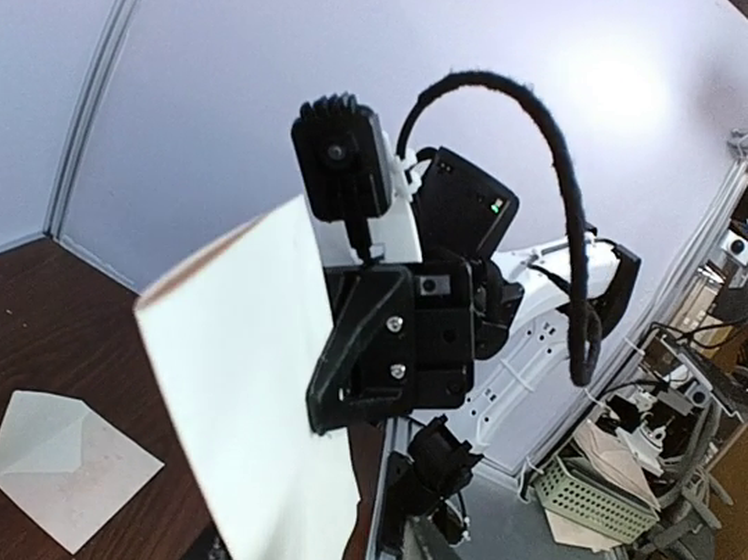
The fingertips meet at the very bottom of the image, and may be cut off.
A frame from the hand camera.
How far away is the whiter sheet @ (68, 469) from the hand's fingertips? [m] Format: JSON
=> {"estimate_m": 0.434}
